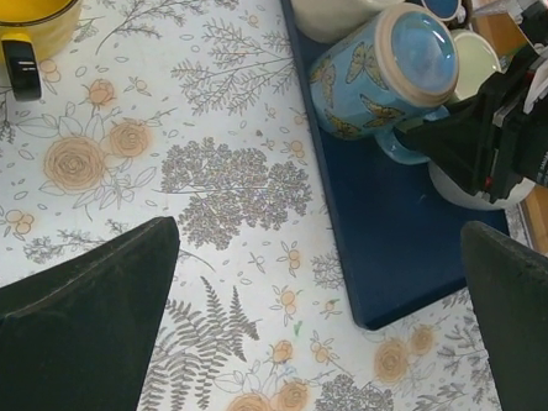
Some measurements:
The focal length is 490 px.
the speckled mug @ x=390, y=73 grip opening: 0.079 metres
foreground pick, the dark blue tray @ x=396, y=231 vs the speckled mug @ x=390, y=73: the speckled mug
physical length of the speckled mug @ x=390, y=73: 0.126 metres
